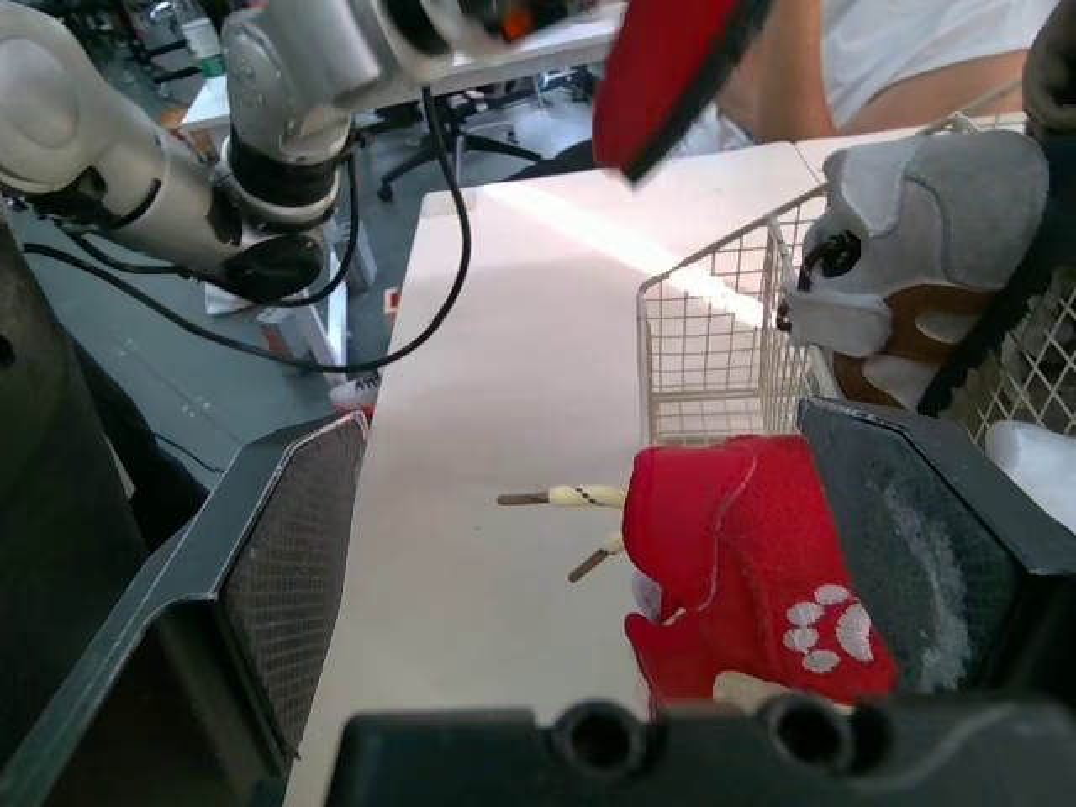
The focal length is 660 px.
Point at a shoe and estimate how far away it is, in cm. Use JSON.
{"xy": [932, 247], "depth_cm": 18.3}
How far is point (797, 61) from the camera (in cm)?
76.8
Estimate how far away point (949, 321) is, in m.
0.20
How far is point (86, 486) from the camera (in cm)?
27.2
